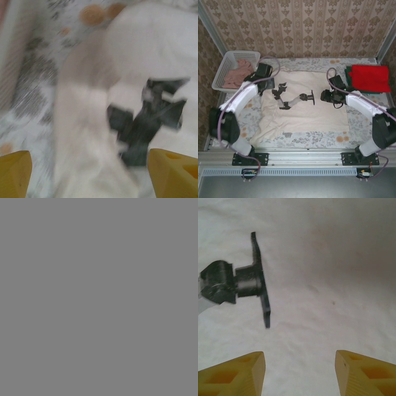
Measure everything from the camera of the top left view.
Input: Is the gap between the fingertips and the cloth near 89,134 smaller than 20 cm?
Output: yes
